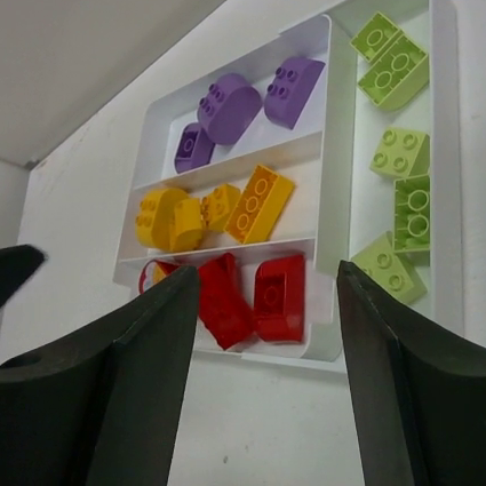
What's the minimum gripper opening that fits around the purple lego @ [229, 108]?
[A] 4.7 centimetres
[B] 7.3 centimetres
A
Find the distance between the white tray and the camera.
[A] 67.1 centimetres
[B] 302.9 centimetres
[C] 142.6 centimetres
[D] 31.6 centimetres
D
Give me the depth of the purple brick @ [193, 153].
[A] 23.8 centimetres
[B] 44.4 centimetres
B
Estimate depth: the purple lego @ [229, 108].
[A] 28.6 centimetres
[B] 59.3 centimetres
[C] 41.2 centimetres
C
